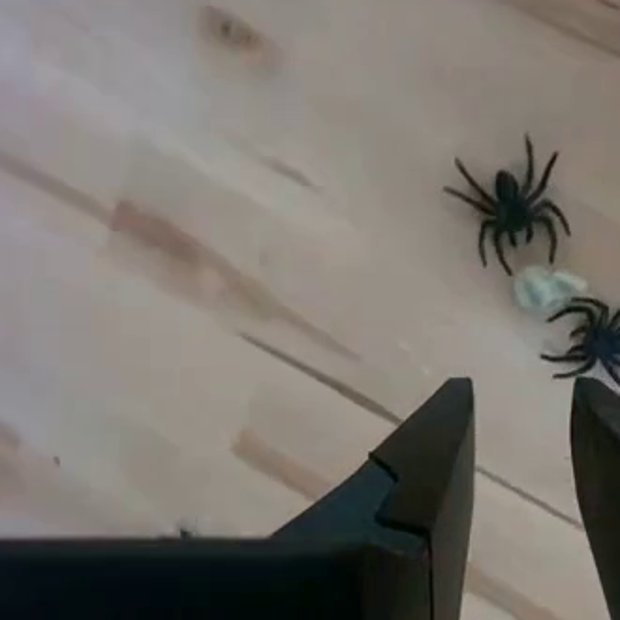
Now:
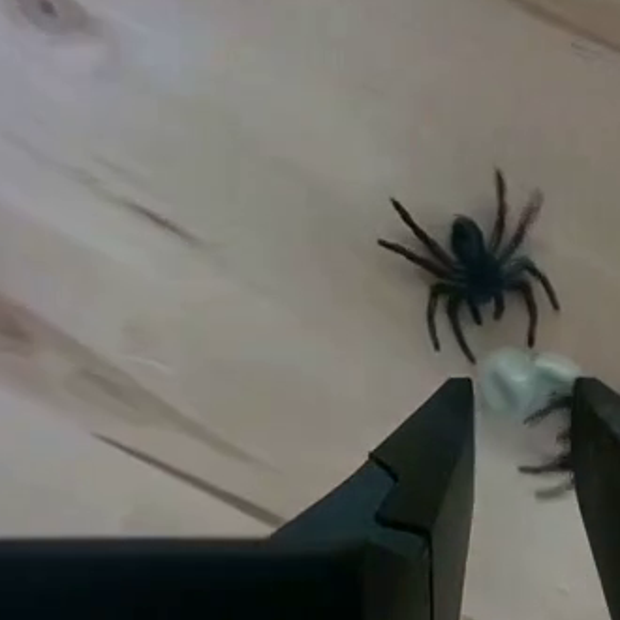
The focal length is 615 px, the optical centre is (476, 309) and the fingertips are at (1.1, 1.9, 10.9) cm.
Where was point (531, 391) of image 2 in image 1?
[551, 294]
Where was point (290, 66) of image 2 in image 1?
[389, 67]
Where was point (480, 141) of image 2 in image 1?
[516, 117]
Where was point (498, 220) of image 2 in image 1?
[528, 172]
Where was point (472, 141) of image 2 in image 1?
[511, 117]
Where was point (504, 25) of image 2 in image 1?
[536, 37]
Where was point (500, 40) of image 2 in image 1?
[533, 47]
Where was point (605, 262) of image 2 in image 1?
[605, 201]
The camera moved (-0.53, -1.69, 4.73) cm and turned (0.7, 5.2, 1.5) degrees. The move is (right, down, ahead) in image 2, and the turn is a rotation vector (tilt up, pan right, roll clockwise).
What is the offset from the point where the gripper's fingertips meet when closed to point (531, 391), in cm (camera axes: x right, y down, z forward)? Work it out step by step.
Match in image 1: (551, 294)
Lens distortion: small
Corrected for the turn = (551, 294) rotated by (-0.7, -5.2, -1.5) degrees = (494, 300)
Shift in y = 300 - 391 = -91 px
Pixels from centre = 300 - 309 = -9 px
Depth = (focal length * move down - pixels from centre * move ahead) / shift = (615 * (-1.69) - (-9) * 4.73) / (-91) = (-1039.35 - (-42.57)) / (-91) = -996.78 / (-91) = 11.0 cm
Right of the camera = (x - centre x) * depth / focal length = (531 - 476) * 11.0 / 615 = 1.0 cm
Down from the camera = (y - centre y) * depth / focal length = (391 - 309) * 11.0 / 615 = 1.5 cm
From the fingertips = (right, down, depth) - fingertips = (1.0, 1.5, 11.0) - (1.1, 1.9, 10.9) = (-0.1, -0.4, 0.1) cm
Would the fingertips close on that exact spot? yes
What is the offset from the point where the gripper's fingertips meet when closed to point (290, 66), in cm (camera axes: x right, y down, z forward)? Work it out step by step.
Match in image 1: (389, 67)
Lens distortion: small
Corrected for the turn = (389, 67) rotated by (-0.7, -5.2, -1.5) degrees = (325, 75)
Shift in x = 325 - 290 = 35 px
Pixels from centre = 325 - 476 = -151 px
Depth = (focal length * move right - pixels from centre * move ahead) / shift = (615 * (-0.53) - (-151) * 4.73) / 35 = (-325.95 - (-714.23)) / 35 = 388.28 / 35 = 11.1 cm
Right of the camera = (x - centre x) * depth / focal length = (290 - 476) * 11.1 / 615 = -3.4 cm
Down from the camera = (y - centre y) * depth / focal length = (66 - 309) * 11.1 / 615 = -4.4 cm
From the fingertips = (right, down, depth) - fingertips = (-3.4, -4.4, 11.1) - (1.1, 1.9, 10.9) = (-4.5, -6.3, 0.2) cm
Would the fingertips close on that exact spot? no
